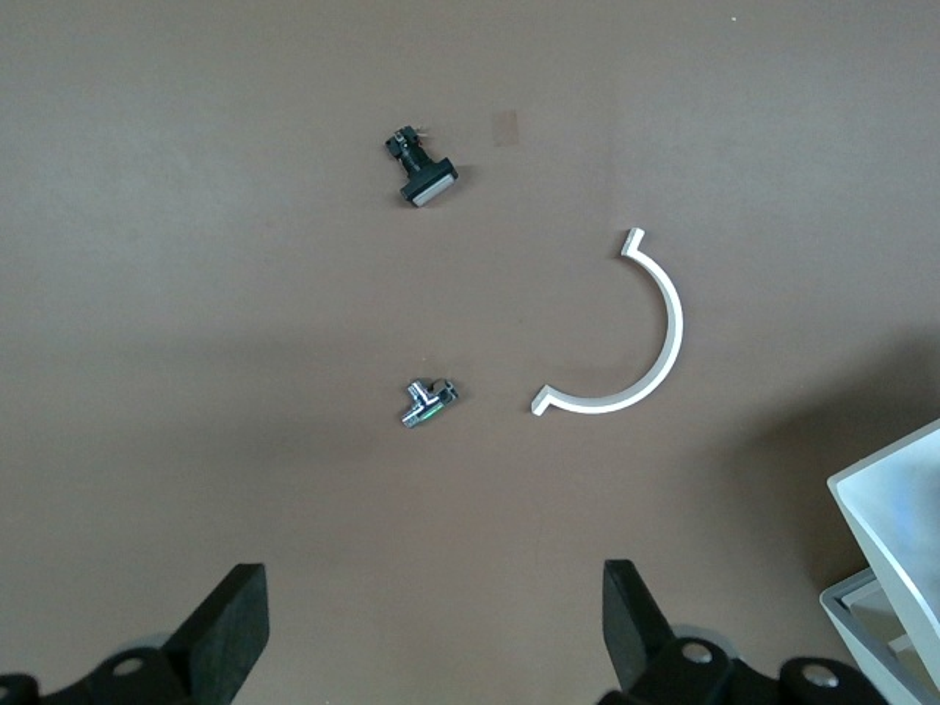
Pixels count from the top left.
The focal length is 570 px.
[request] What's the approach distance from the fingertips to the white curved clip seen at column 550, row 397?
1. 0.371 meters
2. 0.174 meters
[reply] 1. 0.371 meters
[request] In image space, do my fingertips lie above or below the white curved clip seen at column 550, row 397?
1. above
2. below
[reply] 2. below
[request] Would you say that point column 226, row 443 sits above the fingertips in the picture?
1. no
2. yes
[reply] 2. yes
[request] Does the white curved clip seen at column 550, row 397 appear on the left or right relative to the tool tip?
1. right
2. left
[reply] 1. right
